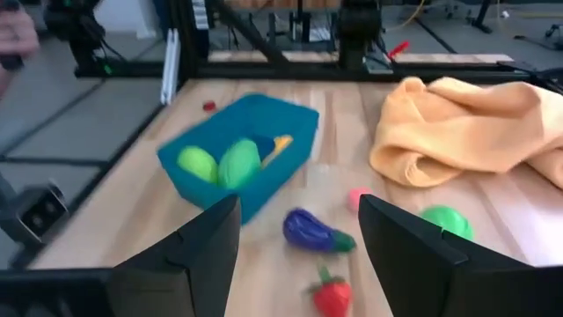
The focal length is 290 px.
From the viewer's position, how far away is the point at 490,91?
439 mm

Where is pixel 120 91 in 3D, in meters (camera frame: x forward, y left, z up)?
(2.511, 1.412, 0.584)

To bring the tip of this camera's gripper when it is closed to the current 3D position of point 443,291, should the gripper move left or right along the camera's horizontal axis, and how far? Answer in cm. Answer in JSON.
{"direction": "right", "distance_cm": 2.5}

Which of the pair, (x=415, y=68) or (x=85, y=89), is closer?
(x=415, y=68)

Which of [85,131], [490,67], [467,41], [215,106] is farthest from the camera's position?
[467,41]

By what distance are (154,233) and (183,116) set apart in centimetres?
25.6

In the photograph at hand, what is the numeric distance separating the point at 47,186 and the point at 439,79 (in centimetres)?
62.9

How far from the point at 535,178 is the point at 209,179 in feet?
1.35

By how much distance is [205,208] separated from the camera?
12.99 inches

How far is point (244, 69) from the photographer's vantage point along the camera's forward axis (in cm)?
65.0

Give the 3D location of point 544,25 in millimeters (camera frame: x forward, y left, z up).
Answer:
(3644, -3391, 1683)

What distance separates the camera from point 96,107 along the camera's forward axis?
2.26 meters

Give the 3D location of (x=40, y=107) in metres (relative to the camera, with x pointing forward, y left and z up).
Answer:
(2.302, 1.945, 0.402)

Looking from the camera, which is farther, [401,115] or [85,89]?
[85,89]

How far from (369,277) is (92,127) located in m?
2.31

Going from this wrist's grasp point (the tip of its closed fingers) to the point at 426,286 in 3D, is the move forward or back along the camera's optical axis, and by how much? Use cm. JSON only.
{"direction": "back", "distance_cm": 4.1}

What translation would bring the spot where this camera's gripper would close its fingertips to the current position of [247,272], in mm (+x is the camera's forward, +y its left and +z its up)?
(167, 42, -93)

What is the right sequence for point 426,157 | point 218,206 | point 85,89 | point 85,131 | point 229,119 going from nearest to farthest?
1. point 218,206
2. point 426,157
3. point 229,119
4. point 85,131
5. point 85,89

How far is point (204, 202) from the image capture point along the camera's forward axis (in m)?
0.32

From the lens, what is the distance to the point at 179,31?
58.0 centimetres

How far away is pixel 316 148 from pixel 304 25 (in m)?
2.60

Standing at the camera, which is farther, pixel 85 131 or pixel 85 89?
pixel 85 89

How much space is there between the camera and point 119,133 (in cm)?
196.7

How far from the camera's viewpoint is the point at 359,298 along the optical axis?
25.4cm

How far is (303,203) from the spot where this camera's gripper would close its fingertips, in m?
0.24

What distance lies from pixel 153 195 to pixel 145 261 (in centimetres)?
33.2

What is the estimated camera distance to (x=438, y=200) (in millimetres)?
342
